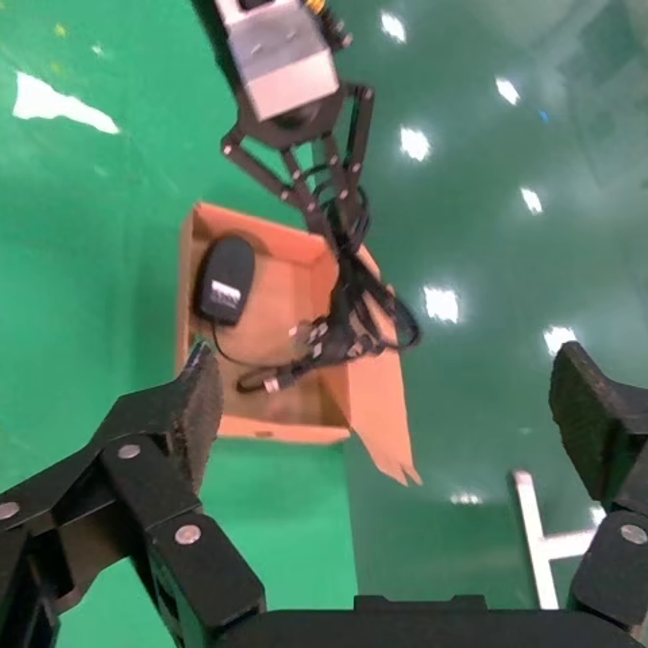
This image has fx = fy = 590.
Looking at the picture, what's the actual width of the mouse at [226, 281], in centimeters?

Somewhere near 6.0 centimeters.

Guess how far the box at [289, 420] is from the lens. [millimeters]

It's 669 millimeters away.

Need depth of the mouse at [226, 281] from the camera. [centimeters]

Roughly 64.7 centimeters.

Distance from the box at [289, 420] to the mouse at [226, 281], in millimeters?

Around 171 millimeters.

